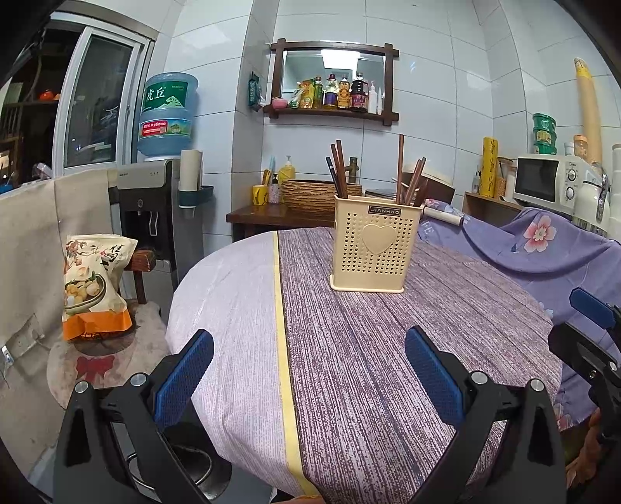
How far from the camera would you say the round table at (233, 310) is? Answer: 0.327 m
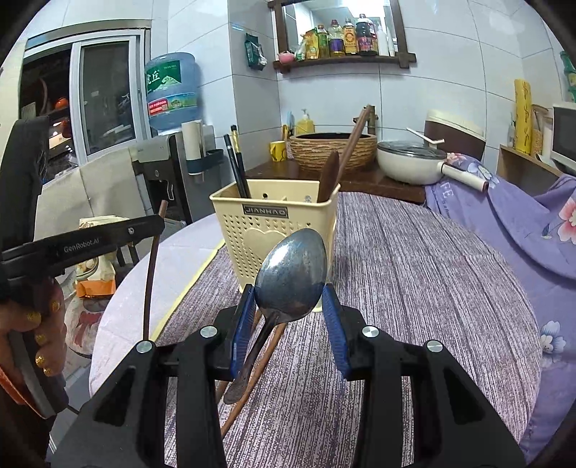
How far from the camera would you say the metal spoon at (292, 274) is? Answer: 0.119 m
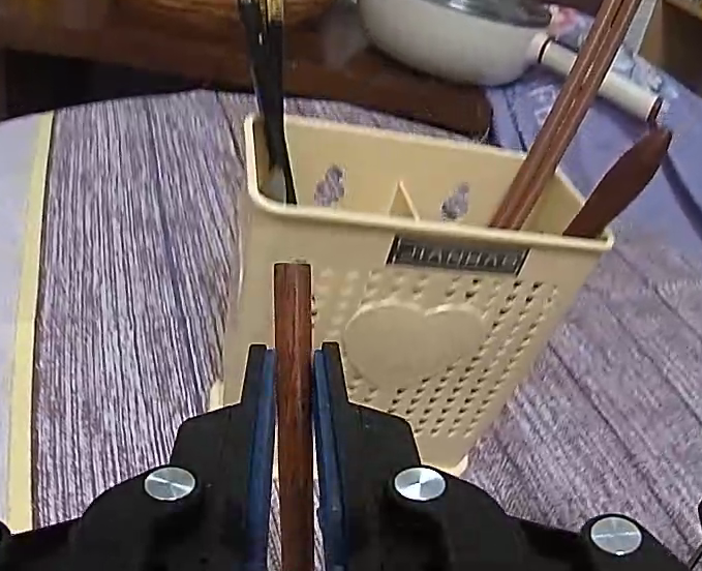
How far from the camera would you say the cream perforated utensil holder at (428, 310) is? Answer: 0.237 m
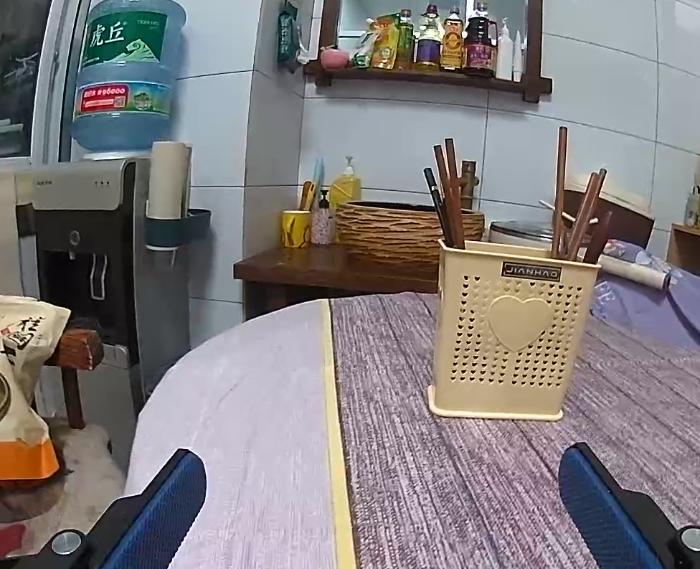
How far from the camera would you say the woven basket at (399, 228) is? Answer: 0.974 m
